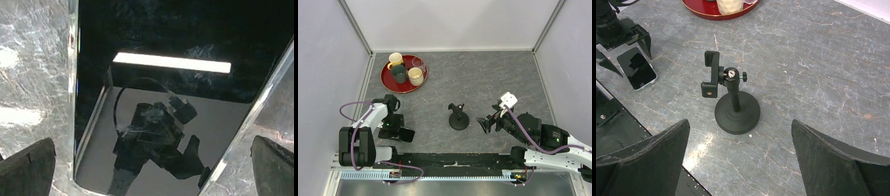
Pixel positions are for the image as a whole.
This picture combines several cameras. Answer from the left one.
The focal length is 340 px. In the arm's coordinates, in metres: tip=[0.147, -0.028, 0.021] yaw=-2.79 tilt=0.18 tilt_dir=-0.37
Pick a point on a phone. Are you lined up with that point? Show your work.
Phone: pixel (181, 77)
Going straight down, the gripper lands at: (154, 132)
Offset right in the image ≈ 0.011 m
Offset up in the image ≈ 0.032 m
Image right, in the arm's axes = (cos(yaw), sin(yaw)) = (cos(-2.79), sin(-2.79)) = (-0.939, -0.344)
Image up, in the arm's axes = (-sin(yaw), cos(yaw)) = (0.344, -0.939)
Move = offset right × image right + offset up × image up = 0.011 × (-0.939, -0.344) + 0.032 × (0.344, -0.939) = (0.001, -0.034) m
Target = tip + move = (0.147, -0.028) + (0.001, -0.034) = (0.148, -0.062) m
Length of the move = √(0.001² + (-0.034)²) = 0.034 m
Lined up (within 0.02 m)? 0.034 ≥ 0.02, so no
